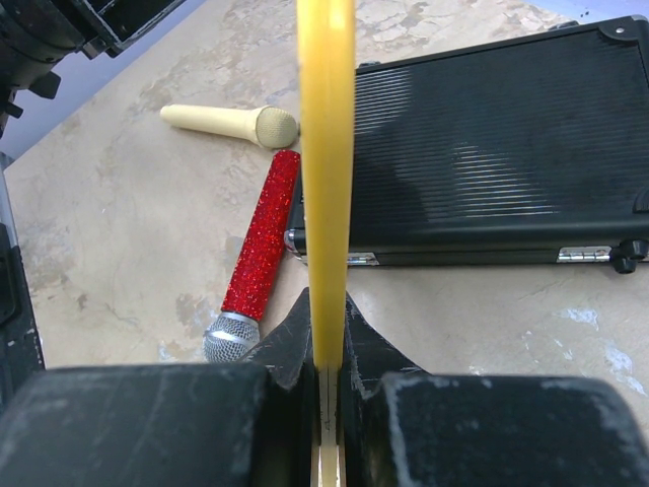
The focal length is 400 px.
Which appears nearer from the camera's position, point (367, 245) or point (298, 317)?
point (298, 317)

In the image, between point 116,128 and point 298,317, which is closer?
point 298,317

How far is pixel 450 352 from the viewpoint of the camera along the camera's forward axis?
1.034 feet

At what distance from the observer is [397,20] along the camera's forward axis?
0.513 meters

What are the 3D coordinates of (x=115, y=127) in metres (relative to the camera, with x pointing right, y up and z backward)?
(-0.350, 0.197, -0.636)

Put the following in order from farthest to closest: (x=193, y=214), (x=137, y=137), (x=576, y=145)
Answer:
(x=137, y=137) > (x=193, y=214) > (x=576, y=145)

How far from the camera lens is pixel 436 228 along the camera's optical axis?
11.83 inches

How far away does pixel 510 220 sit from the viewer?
0.284 m

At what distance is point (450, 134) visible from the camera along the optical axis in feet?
1.094

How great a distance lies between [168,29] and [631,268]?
0.792 metres

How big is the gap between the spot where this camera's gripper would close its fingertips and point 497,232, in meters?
0.182

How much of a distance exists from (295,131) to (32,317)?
41.2 cm

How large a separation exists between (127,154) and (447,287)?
508 mm

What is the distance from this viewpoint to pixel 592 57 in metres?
0.319

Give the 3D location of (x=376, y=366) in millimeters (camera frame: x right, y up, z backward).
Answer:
(9, -23, -77)

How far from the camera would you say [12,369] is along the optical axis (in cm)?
47.5

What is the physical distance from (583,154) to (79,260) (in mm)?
577

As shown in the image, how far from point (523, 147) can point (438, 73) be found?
0.117m

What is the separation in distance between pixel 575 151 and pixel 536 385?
0.313m

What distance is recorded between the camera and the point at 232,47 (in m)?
0.618

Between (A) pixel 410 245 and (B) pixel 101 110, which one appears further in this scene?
(B) pixel 101 110

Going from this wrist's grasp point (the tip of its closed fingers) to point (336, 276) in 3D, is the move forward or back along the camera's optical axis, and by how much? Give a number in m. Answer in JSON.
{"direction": "back", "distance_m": 0.079}

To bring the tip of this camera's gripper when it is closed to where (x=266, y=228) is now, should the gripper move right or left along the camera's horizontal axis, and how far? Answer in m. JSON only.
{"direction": "left", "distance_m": 0.063}

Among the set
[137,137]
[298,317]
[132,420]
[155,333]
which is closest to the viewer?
[132,420]

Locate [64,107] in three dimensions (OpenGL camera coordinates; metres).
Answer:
(-0.488, 0.260, -0.717)

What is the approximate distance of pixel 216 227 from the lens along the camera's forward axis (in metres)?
0.464

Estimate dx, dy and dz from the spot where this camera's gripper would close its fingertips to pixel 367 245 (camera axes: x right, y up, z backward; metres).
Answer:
(0.029, 0.022, -0.173)
